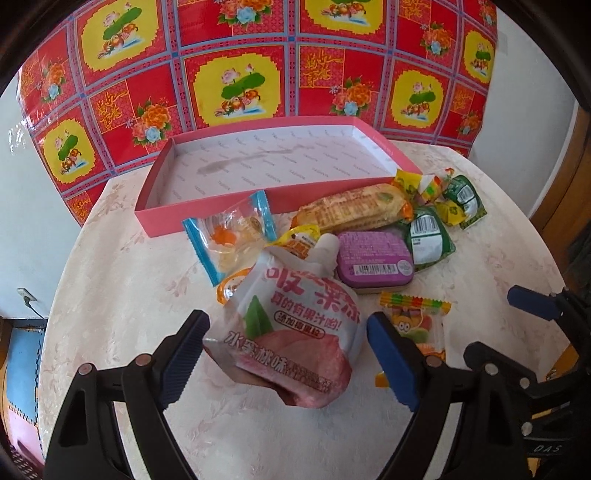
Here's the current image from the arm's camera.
### Between the spot at x=117, y=288 and the spot at x=365, y=111, which is at greater depth?
(1) the spot at x=365, y=111 (2) the spot at x=117, y=288
(1)

### Distance of the spot at x=112, y=148 from the lens?
(1) 9.4 inches (2) 5.5 inches
(1)

### How far is the spot at x=376, y=267 located from the spot at x=477, y=291?
(1) 2.0 inches (2) 4.3 inches
(2)

### Give an estimate of the distance between the spot at x=112, y=148 and the spot at x=176, y=418.
(1) 71.6 inches (2) 41.4 inches (3) 13.9 inches (4) 24.0 inches
(3)

### What margin of depth does the spot at x=376, y=267 have over the spot at x=176, y=418?
(1) 3.5 inches (2) 13.2 inches (3) 6.8 inches (4) 1.8 inches
(4)

### I'd like the distance from the camera to the spot at x=401, y=235.
(1) 6.5 inches (2) 27.8 inches (3) 13.4 inches (4) 57.6 inches
(1)

### What distance is the spot at x=477, y=291 from the camera at?
(1) 8.8 inches (2) 5.6 inches
(2)

### How far apart, point to point, are the spot at x=365, y=111 and the spot at x=401, y=235?
(1) 5.1 inches (2) 9.6 inches
(2)

